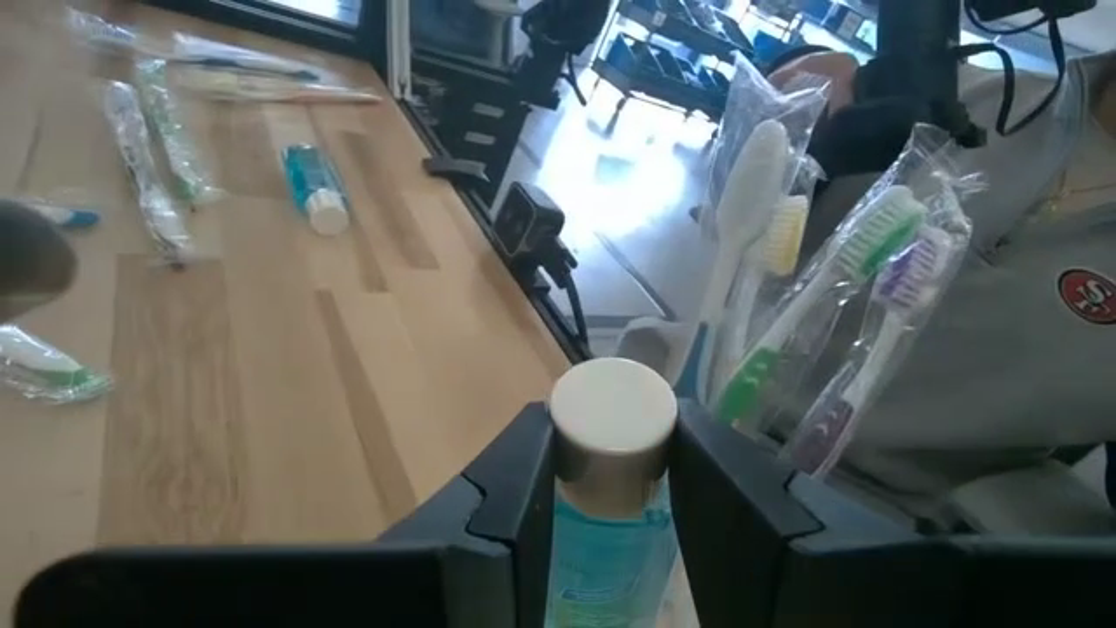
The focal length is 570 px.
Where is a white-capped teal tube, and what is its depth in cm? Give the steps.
Position in the image: (319, 199)
Edges: (294, 197), (340, 181)
Span in the image = sqrt((340 - 294)**2 + (197 - 181)**2) = 49 px
True span ~ 3.2 cm
Distance = focal length * true span / span in the image = 570 * 3.2 / 49 = 37.2 cm
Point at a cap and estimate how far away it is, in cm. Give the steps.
Position in the image: (614, 403)
Edges: (612, 358), (612, 517)
Span in the image = 517 - 358 = 159 px
True span ~ 2.8 cm
Distance = focal length * true span / span in the image = 570 * 2.8 / 159 = 10.0 cm
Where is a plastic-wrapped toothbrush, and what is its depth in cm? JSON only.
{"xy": [909, 285], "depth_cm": 17.7}
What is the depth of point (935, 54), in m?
0.399
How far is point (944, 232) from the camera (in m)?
0.172
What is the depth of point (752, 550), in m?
0.067
